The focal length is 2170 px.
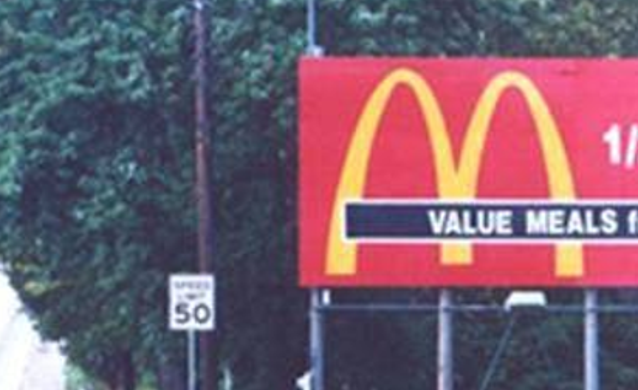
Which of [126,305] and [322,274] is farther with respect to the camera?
[126,305]

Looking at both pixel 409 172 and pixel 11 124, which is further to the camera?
pixel 11 124

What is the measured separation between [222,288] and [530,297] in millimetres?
8164

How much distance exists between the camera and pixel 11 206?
34.2 m

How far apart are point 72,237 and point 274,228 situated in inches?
130

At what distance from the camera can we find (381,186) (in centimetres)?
2786

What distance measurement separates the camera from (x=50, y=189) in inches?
1358

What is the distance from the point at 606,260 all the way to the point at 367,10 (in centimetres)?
747

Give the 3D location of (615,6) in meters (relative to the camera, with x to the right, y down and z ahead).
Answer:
(6.18, -3.92, 45.55)

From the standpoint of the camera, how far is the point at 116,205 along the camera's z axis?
33685 mm

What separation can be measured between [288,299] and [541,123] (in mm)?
9300

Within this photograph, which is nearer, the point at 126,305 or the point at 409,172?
the point at 409,172

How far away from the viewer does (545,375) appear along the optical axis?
37.1 metres

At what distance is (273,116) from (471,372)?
20.7 feet

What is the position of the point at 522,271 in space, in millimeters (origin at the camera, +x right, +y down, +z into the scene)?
(2618, 987, 27971)

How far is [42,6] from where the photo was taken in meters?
34.6

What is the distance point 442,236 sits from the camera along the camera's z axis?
91.5ft

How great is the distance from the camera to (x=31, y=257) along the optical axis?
131 feet

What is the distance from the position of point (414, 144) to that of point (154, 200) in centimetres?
774

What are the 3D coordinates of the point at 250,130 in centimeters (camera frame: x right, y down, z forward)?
(-109, -101, 3421)

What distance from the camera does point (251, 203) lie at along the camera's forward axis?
116ft
